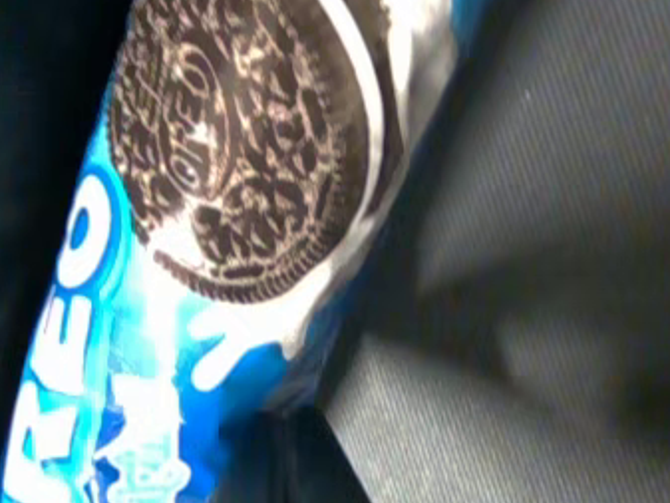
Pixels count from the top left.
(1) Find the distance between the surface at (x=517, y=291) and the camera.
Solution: 10.7 centimetres.
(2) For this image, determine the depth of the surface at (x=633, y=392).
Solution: 10.3 centimetres.
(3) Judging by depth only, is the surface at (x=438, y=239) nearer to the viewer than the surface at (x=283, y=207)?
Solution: No.
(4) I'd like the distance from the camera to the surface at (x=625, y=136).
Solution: 9.8 centimetres.
